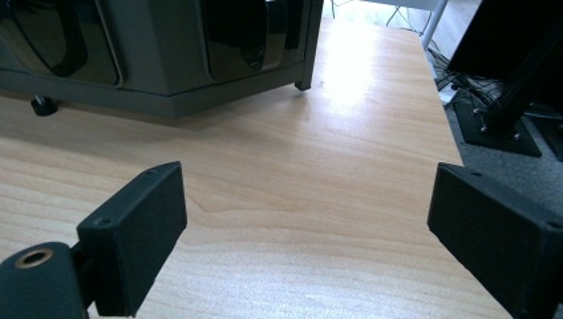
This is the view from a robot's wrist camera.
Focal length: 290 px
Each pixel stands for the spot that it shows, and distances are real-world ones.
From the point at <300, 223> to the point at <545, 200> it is 1.302 m.
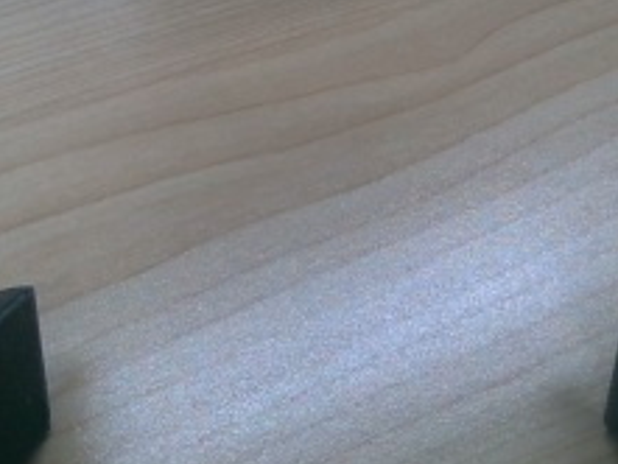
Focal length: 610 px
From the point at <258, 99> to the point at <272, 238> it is 0.035 m.
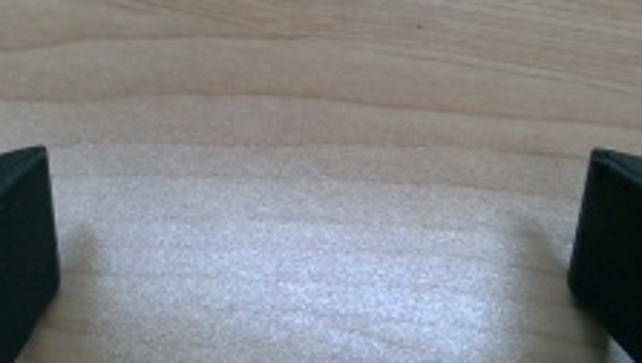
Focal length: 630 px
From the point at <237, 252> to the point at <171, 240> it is 0.011 m.
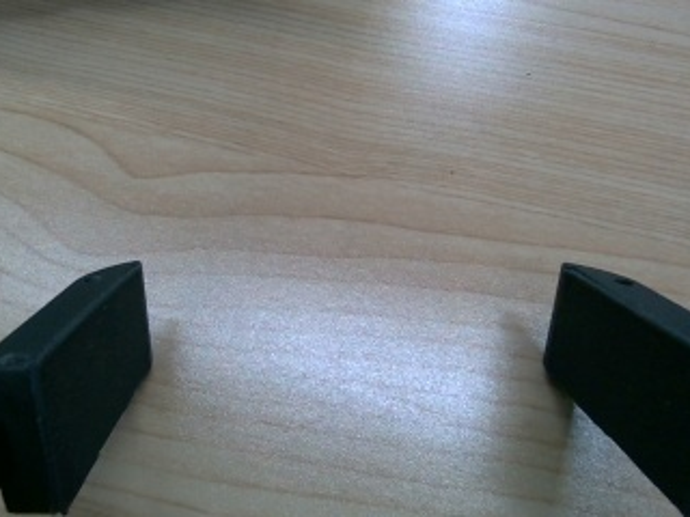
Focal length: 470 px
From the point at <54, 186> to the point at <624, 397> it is 0.131 m.
